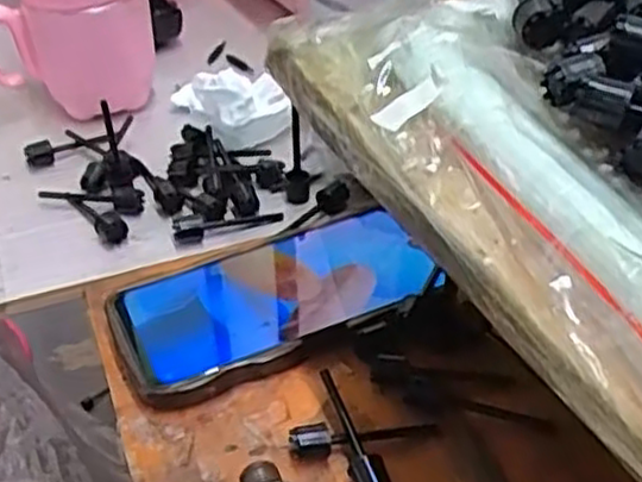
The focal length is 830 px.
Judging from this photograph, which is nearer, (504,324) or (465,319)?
(504,324)

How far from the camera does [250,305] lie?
0.406 m

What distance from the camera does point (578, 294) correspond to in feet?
0.728

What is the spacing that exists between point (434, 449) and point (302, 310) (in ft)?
0.315

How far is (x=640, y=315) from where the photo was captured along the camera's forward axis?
207mm

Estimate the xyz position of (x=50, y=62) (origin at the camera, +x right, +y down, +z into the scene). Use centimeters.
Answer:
(-18.7, -12.2, 57.4)

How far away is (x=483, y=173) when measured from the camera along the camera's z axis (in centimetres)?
26.5

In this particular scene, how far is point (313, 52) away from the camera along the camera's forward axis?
1.125 ft

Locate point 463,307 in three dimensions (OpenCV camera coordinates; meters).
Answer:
(0.067, 0.032, 0.397)

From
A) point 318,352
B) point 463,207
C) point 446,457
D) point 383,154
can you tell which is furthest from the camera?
point 318,352

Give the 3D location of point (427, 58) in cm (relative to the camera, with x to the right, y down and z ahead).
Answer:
(3.8, -6.5, 30.8)

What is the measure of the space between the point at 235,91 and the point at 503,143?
0.897 feet

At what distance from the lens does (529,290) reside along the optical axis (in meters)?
0.231

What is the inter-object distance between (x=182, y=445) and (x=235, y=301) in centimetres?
8.1

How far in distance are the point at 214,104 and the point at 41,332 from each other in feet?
3.172

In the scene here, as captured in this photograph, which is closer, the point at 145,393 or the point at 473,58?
the point at 473,58

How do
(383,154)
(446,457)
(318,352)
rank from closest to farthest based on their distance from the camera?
1. (383,154)
2. (446,457)
3. (318,352)

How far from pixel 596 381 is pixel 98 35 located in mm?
426

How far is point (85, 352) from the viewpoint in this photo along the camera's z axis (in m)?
1.386

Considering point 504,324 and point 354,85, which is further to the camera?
point 354,85

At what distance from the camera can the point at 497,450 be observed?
0.351m

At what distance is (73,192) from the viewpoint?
19.40 inches

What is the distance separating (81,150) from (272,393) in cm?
24.1
